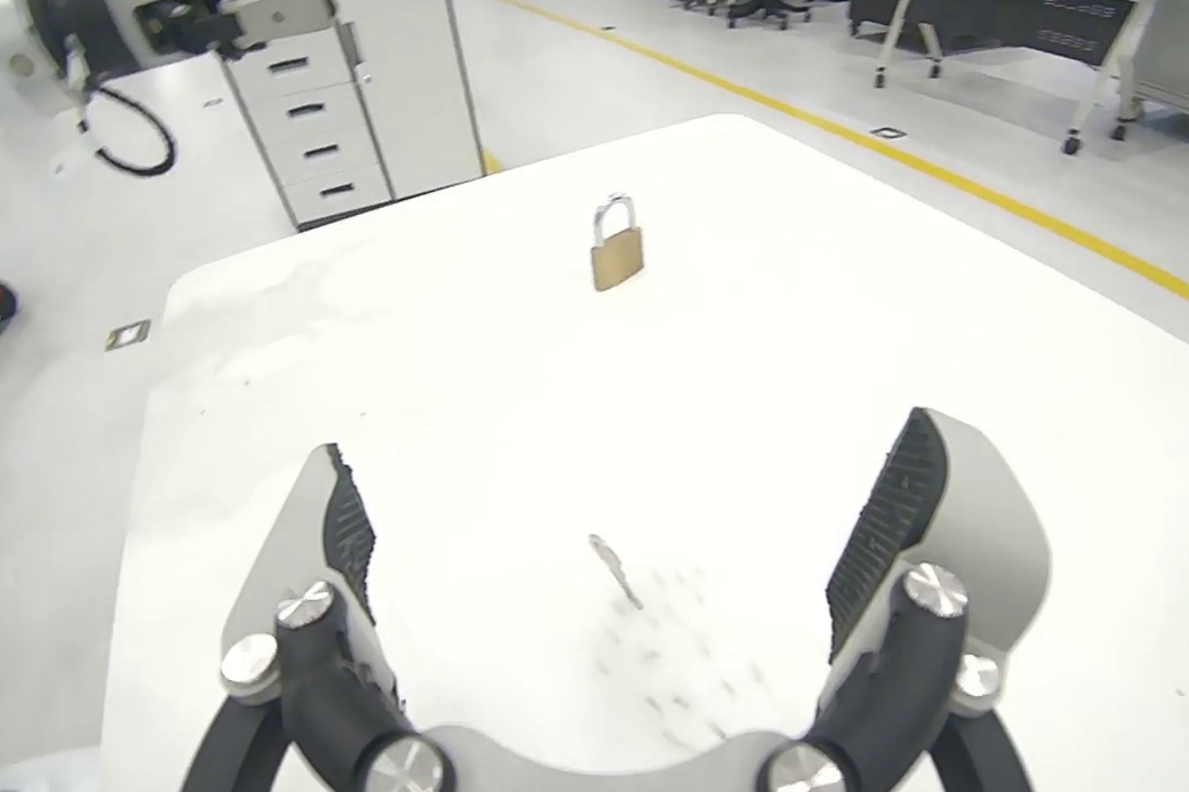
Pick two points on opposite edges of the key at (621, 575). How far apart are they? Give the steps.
Physical size ≈ 3.9 cm
Opposite edges: (592, 534), (642, 605)
Size in the image = √((642 - 592)² + (605 - 534)²) = 87 px
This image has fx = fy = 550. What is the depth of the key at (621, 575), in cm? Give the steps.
Depth = focal length · physical size / size in the image = 550 · 3.9 / 87 = 24.7 cm
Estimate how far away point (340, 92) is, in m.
1.791
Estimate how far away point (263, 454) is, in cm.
32.2
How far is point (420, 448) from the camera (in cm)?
31.1
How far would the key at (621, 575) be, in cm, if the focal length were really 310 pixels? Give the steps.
Depth = focal length · physical size / size in the image = 310 · 3.9 / 87 = 13.9 cm
